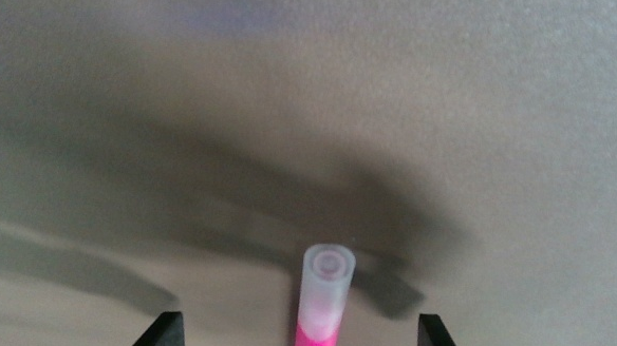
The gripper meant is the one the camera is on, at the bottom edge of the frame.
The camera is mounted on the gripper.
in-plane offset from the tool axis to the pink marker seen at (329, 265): 1.1 cm to the right, then 4.2 cm up.
